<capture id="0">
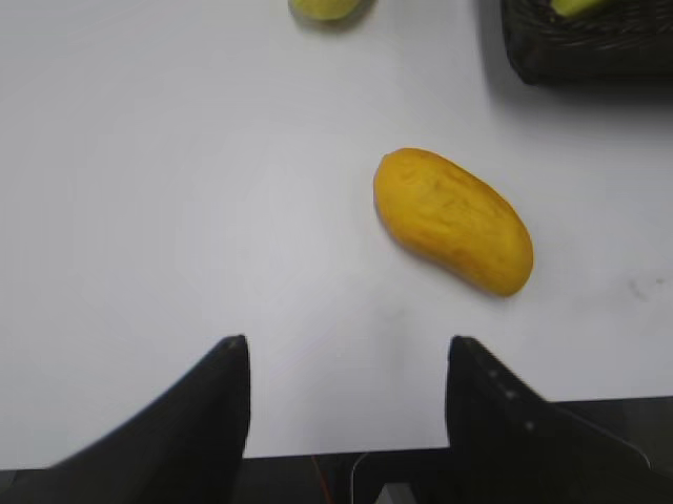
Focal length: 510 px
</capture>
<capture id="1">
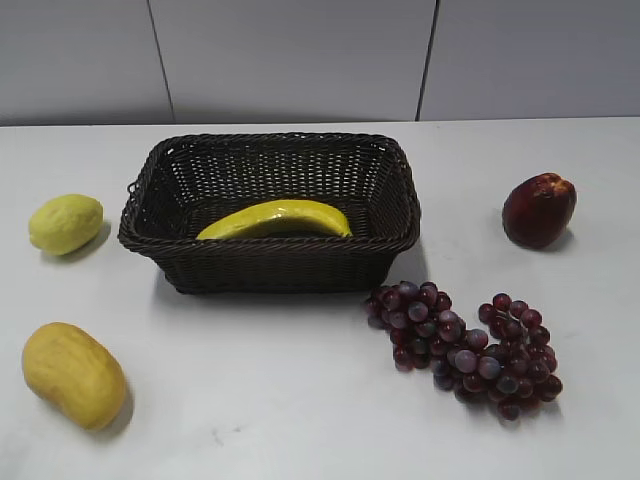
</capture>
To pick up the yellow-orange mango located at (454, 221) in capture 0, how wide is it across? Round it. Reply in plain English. Best guess: 6 cm.
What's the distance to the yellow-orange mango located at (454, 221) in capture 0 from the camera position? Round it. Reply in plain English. Approximately 33 cm.
